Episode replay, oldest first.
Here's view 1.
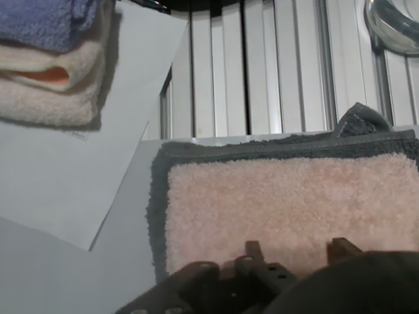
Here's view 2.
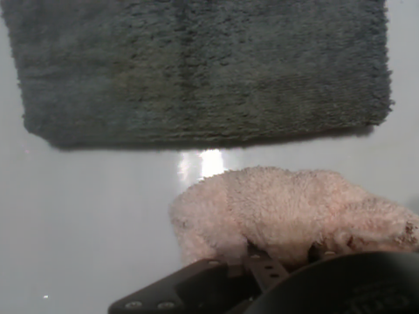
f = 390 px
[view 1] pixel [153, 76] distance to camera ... 34.2 cm
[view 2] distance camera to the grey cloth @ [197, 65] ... 19.6 cm
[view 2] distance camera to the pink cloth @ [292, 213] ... 14.9 cm
